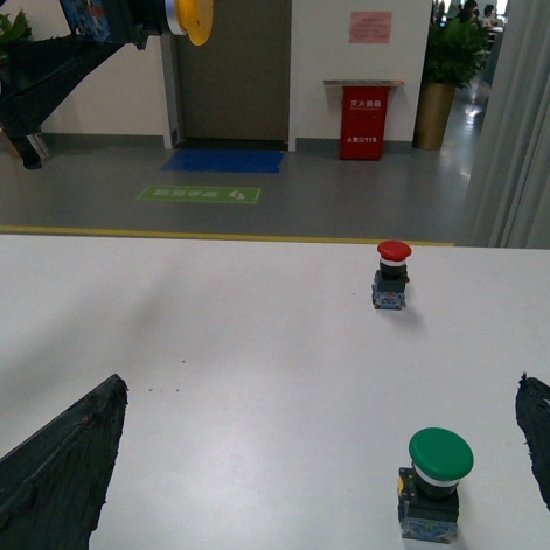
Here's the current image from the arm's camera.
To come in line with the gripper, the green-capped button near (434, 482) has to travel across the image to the left.
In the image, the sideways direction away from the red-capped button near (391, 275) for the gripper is left.
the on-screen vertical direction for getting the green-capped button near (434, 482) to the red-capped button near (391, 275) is up
